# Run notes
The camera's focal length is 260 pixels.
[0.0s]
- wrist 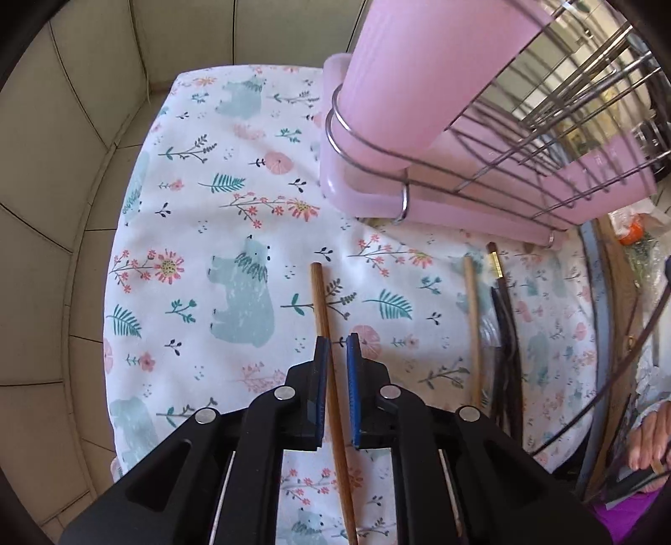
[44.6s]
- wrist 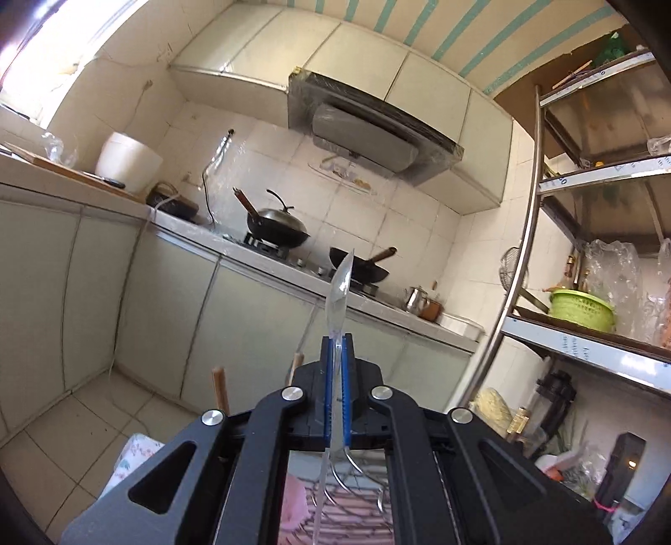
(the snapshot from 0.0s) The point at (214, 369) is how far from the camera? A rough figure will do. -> It's roughly 13 cm from the lens.
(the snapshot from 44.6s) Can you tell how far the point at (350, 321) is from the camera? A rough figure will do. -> It's about 96 cm away.
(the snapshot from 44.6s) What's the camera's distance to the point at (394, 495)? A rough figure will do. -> About 4 cm from the camera.
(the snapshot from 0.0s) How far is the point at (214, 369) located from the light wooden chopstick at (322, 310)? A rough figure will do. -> About 7 cm.
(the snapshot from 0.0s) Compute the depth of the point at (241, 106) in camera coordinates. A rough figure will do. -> It's about 17 cm away.
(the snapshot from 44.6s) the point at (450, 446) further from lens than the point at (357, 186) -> Nope
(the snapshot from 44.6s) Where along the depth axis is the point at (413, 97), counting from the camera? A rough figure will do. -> Depth: 110 cm.
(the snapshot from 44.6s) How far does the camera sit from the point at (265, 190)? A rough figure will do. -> About 141 cm from the camera.
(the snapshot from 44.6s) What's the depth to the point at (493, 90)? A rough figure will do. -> Depth: 111 cm.
